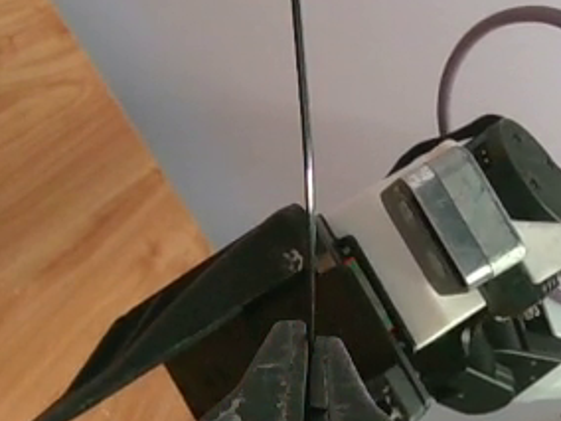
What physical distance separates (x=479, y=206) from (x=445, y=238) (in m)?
0.01

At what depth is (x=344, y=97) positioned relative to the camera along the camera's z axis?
32.16 inches

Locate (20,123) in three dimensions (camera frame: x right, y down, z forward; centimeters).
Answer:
(-21.7, -7.2, 65.6)

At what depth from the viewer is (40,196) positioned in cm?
63.8

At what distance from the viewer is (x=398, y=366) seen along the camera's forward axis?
262 mm

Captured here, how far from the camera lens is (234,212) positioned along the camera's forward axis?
0.90 metres

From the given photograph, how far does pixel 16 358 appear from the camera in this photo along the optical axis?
0.54 metres

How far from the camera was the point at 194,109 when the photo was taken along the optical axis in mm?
858

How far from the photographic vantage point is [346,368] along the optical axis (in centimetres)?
11.9

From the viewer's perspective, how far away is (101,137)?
0.76 metres

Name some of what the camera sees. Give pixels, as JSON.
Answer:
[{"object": "zip tie", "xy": [297, 42]}]

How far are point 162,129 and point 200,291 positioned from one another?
0.62 meters

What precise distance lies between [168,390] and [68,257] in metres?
0.15

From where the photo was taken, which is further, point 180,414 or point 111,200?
point 111,200

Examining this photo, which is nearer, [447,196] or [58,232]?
[447,196]

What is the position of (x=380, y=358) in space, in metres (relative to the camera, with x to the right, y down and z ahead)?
(0.035, 0.051, 0.264)

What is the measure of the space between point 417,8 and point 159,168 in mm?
310

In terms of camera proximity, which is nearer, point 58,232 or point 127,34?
point 58,232
